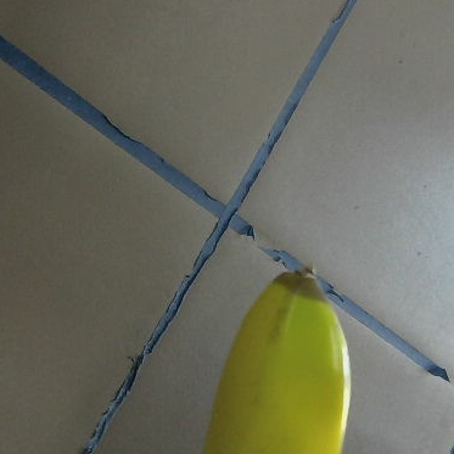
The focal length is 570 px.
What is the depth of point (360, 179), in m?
0.448
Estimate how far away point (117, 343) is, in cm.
35.1
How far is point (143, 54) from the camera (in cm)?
33.5
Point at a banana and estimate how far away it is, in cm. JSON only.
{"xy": [284, 387], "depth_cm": 15.3}
